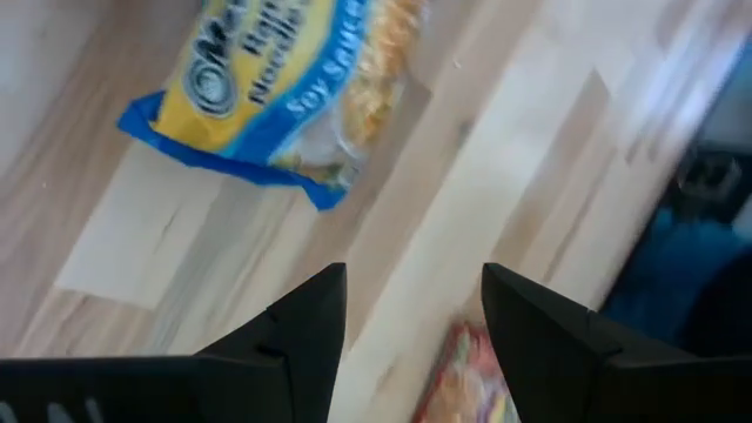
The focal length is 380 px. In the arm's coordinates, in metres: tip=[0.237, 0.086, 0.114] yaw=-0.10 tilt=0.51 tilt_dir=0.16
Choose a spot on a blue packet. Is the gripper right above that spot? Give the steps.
Blue packet: pixel (288, 87)
Spot straight below the gripper: (292, 206)
Error right in the image ≈ -0.013 m
Error up in the image ≈ 0.060 m
Image right, in the arm's axes = (cos(yaw), sin(yaw)) = (cos(-0.10), sin(-0.10)) = (0.995, -0.100)
Image up, in the arm's axes = (-sin(yaw), cos(yaw)) = (0.100, 0.995)
Move = error right × image right + error up × image up = -0.013 × (0.995, -0.100) + 0.060 × (0.100, 0.995) = (-0.007, 0.061) m
New position = tip + move = (0.237, 0.086) + (-0.007, 0.061) = (0.230, 0.147) m
Length of the move = √((-0.007)² + 0.061²) = 0.061 m
Lined up (within 0.02 m)? 0.061 ≥ 0.02, so no
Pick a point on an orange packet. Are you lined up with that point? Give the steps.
Orange packet: pixel (471, 376)
Spot straight below the gripper: (292, 206)
Error right in the image ≈ 0.145 m
Error up in the image ≈ -0.160 m
Image right, in the arm's axes = (cos(yaw), sin(yaw)) = (cos(-0.10), sin(-0.10)) = (0.995, -0.100)
Image up, in the arm's axes = (-sin(yaw), cos(yaw)) = (0.100, 0.995)
Move = error right × image right + error up × image up = 0.145 × (0.995, -0.100) + (-0.160) × (0.100, 0.995) = (0.128, -0.174) m
New position = tip + move = (0.237, 0.086) + (0.128, -0.174) = (0.365, -0.088) m
Length of the move = √(0.128² + (-0.174)²) = 0.216 m
Lined up (within 0.02 m)? 0.216 ≥ 0.02, so no
